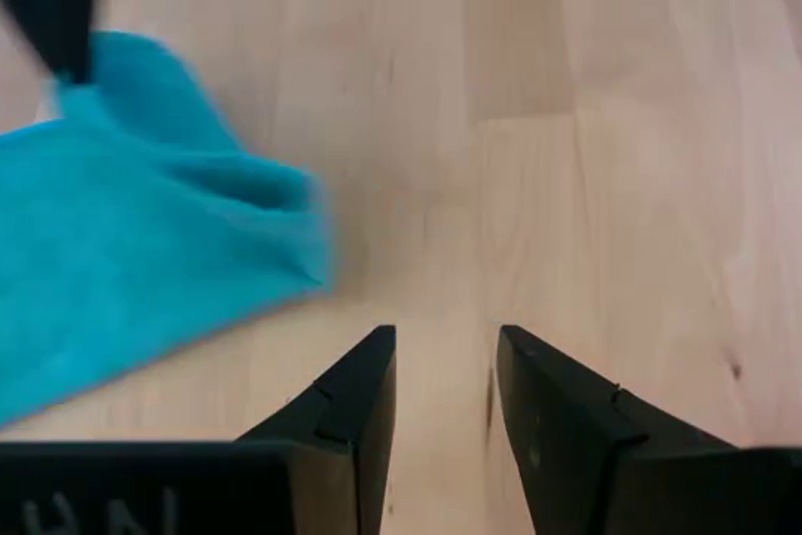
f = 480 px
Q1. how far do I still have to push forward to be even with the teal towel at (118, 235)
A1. Roughly 113 mm

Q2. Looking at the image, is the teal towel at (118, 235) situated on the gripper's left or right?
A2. Left

